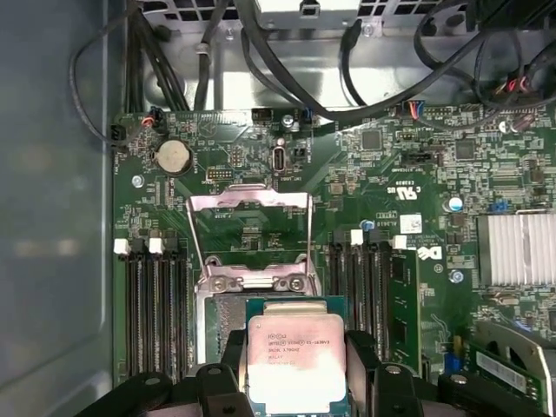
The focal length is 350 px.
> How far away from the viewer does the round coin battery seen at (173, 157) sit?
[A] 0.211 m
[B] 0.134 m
[A] 0.211 m
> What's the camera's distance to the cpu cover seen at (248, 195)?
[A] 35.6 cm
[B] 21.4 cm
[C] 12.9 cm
[B] 21.4 cm
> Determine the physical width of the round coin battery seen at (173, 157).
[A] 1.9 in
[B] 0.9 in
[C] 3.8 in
[B] 0.9 in
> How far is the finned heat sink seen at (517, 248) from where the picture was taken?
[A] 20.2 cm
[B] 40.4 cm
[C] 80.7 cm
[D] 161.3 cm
[A] 20.2 cm
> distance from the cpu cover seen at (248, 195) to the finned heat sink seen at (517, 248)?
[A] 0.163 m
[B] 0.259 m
[A] 0.163 m
